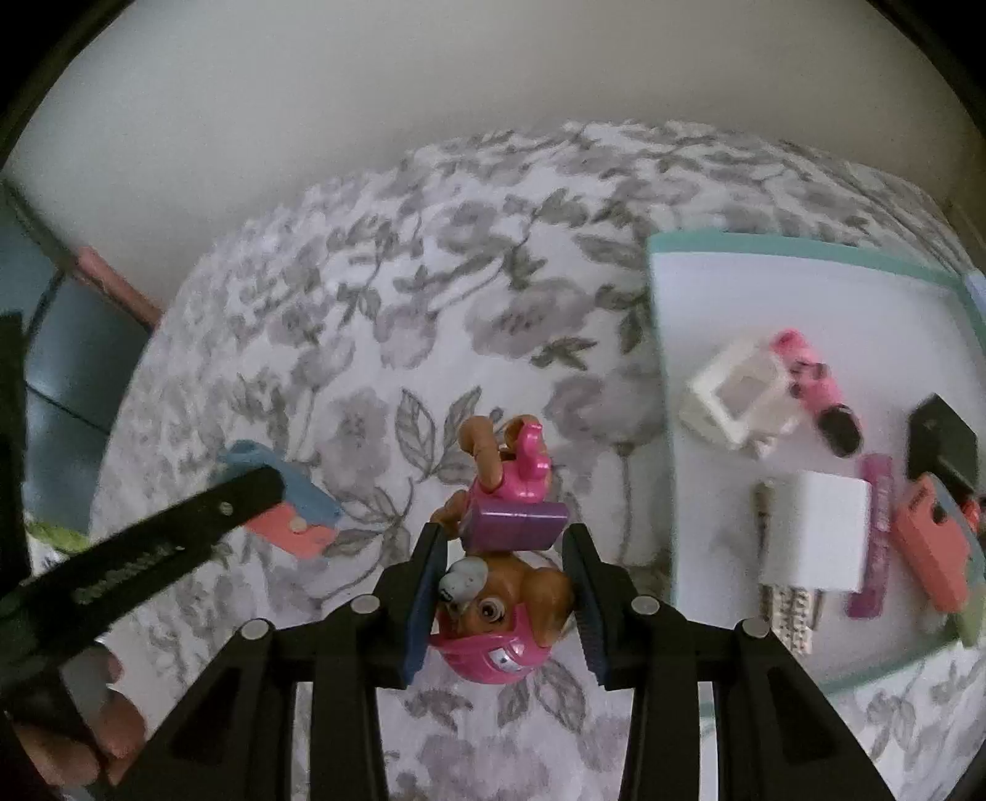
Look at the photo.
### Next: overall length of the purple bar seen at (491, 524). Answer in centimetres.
2.8 cm.

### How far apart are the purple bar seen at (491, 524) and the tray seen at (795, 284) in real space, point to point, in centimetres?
It's about 23.3 cm.

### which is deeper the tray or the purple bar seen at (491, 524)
It would be the tray.

